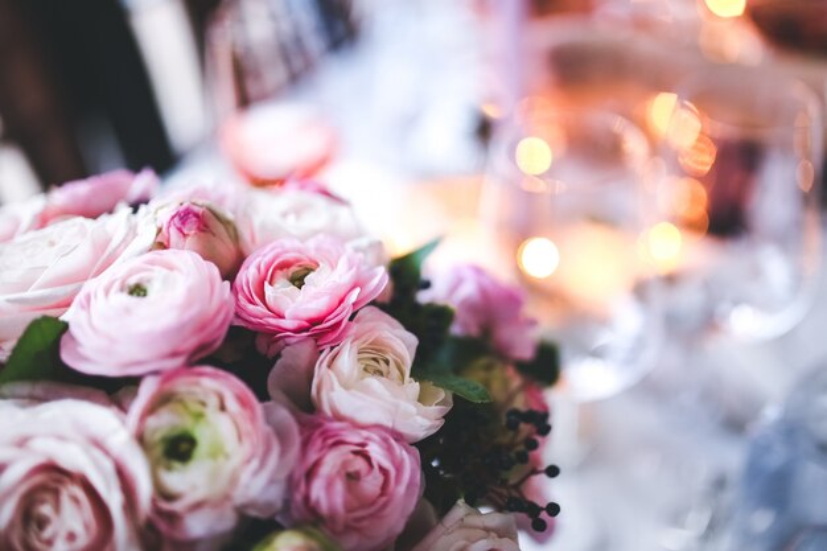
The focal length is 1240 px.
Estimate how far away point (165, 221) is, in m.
0.414
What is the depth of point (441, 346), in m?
0.468
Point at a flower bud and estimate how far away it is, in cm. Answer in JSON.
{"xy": [201, 234], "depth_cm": 40.9}
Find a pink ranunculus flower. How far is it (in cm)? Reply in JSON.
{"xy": [212, 451], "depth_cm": 36.0}
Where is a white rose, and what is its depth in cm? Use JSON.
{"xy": [378, 379], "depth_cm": 38.7}
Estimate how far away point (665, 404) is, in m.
0.686
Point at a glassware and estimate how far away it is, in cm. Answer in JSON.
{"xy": [579, 239], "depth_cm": 62.8}
